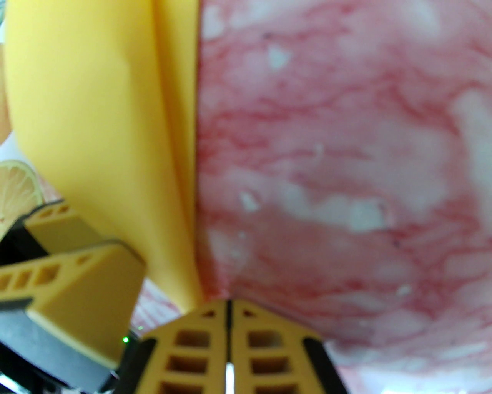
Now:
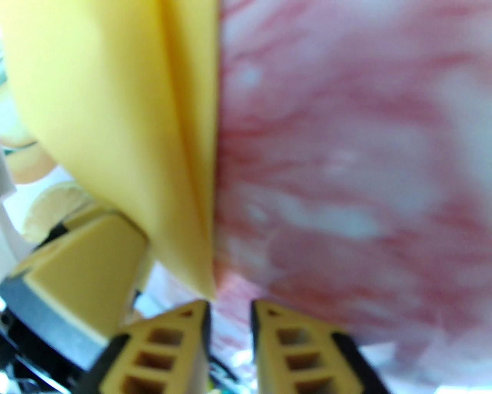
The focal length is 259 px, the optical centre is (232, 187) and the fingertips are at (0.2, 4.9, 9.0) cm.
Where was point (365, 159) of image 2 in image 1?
[379, 152]
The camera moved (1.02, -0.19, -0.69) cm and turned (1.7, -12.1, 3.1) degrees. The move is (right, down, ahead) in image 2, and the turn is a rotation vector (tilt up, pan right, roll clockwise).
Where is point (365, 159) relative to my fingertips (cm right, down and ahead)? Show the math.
Same point in image 1: (379, 152)
Lens distortion: too large to triangulate
Estimated depth ≈ 3.9 cm
Right of the camera ≈ 2.2 cm
Down from the camera ≈ -0.5 cm
From the fingertips = (right, down, depth) - fingertips = (2.2, -0.5, 3.9) - (0.2, 4.9, 9.0) = (2.0, -5.4, -5.1) cm
Between the fingers? no
